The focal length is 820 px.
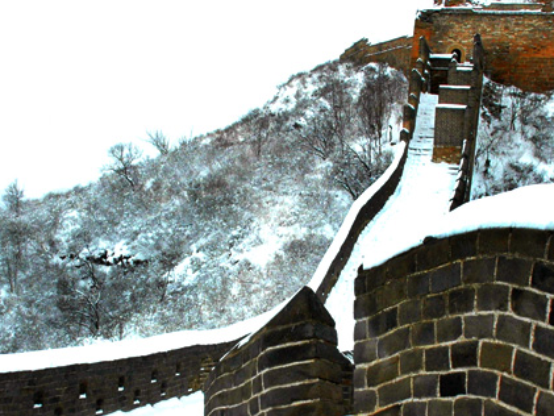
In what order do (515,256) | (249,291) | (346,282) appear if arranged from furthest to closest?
(249,291)
(346,282)
(515,256)

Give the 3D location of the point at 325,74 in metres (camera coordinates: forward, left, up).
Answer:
(44.52, -2.63, 7.11)

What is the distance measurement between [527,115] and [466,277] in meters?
29.6

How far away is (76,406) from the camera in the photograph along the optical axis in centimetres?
1607

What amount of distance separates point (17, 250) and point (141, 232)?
6.00m

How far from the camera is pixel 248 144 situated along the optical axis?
43198mm

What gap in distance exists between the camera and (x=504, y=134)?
30.5m

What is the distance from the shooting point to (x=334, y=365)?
5.64 metres

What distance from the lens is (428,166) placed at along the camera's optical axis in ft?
74.9

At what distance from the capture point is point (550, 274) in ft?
10.8

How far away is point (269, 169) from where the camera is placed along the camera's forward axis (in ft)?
131

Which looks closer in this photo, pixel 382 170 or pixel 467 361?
pixel 467 361

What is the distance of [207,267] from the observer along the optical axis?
35.1 m

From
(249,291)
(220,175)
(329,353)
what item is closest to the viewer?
(329,353)

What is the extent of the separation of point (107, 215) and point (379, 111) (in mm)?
14124

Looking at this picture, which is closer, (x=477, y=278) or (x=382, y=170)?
(x=477, y=278)

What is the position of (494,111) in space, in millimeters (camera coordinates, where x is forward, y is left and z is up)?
(31106, -8200, 3623)

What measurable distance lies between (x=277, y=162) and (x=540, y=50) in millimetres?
13499

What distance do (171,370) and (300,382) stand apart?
12.6 meters

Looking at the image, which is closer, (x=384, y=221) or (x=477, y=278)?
(x=477, y=278)

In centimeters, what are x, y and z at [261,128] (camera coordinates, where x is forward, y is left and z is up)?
(4405, 83, 420)

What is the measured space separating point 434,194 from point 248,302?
43.9 ft

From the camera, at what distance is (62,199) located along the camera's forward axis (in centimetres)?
4321
